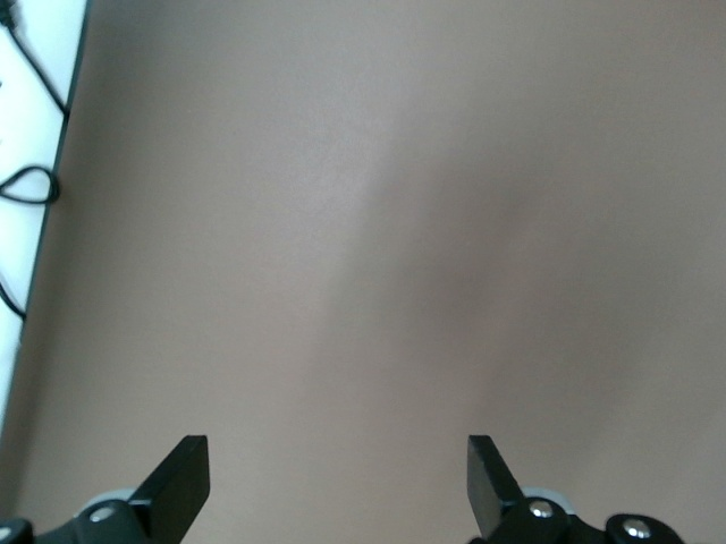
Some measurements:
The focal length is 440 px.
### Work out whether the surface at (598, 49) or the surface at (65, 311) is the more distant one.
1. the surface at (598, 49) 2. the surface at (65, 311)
2

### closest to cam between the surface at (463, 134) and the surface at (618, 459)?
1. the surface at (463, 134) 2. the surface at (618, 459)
1

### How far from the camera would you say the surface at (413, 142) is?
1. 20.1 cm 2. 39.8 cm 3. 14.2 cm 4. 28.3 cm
2

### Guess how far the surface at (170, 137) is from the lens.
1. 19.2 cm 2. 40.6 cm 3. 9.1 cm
2

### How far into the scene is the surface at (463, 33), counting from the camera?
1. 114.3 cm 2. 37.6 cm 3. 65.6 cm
2

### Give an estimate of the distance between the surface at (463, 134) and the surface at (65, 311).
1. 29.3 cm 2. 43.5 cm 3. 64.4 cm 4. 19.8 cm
2

